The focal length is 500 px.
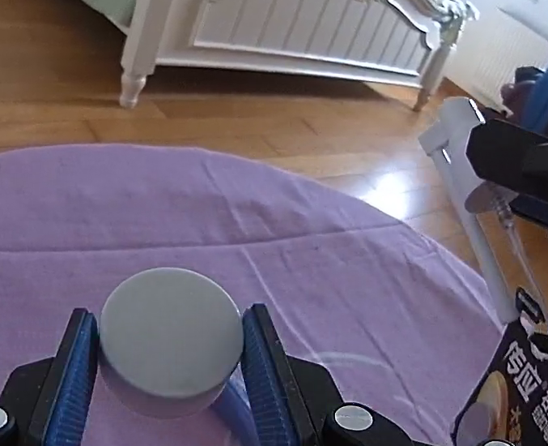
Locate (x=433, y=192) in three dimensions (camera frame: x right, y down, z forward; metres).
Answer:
(0.655, -0.117, 1.970)

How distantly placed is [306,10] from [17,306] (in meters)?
1.789

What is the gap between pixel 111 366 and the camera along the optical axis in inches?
4.25

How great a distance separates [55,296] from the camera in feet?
0.730

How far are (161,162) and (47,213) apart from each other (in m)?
0.099

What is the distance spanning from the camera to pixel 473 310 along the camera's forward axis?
36.2cm

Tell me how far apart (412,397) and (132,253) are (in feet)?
0.604

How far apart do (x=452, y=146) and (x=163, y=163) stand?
219 mm

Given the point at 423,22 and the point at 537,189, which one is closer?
the point at 537,189

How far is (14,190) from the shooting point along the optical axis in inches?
10.11

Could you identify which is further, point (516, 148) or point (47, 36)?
point (47, 36)

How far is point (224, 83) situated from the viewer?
1955 millimetres

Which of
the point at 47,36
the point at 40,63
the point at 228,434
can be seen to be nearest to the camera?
the point at 228,434

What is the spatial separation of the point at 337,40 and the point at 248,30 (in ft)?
1.611

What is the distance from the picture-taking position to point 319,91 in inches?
91.61

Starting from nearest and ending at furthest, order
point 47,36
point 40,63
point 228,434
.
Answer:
point 228,434
point 40,63
point 47,36

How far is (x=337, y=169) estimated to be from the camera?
1.744 metres

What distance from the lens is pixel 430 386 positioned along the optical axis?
29.0 centimetres

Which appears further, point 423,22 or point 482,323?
point 423,22

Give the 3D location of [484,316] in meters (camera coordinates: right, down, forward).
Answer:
(0.166, 0.071, 0.362)

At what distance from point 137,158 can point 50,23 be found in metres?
1.905

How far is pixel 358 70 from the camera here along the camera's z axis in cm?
221.8

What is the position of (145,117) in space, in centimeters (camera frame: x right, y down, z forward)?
(-40.3, -33.7, 153.0)
